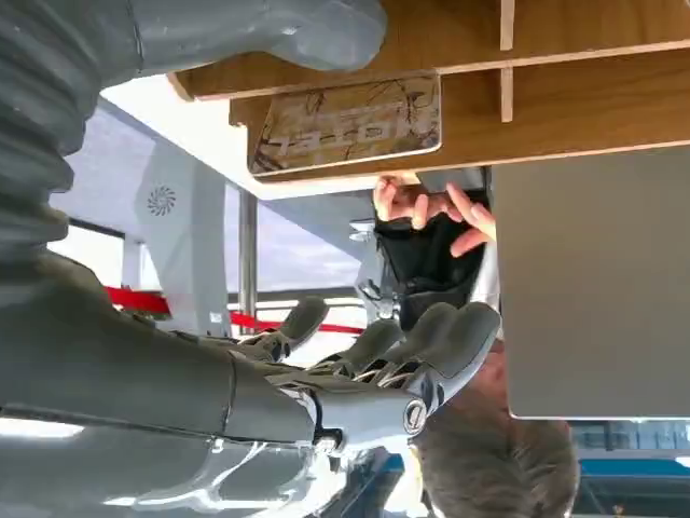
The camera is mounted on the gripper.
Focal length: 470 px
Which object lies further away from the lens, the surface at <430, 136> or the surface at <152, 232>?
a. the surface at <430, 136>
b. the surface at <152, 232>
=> b. the surface at <152, 232>
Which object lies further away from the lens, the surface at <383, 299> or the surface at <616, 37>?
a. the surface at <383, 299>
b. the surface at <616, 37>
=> a. the surface at <383, 299>
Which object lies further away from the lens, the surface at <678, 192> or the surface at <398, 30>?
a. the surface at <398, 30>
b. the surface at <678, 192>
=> b. the surface at <678, 192>
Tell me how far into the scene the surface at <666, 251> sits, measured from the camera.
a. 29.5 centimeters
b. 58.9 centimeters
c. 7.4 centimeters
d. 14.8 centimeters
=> a. 29.5 centimeters
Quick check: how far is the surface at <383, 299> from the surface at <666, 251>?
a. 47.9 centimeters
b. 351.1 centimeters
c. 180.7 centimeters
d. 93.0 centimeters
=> c. 180.7 centimeters
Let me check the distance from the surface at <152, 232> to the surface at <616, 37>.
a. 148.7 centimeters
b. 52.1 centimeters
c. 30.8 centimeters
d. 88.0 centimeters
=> a. 148.7 centimeters
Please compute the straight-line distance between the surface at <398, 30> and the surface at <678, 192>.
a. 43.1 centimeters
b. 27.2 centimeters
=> b. 27.2 centimeters
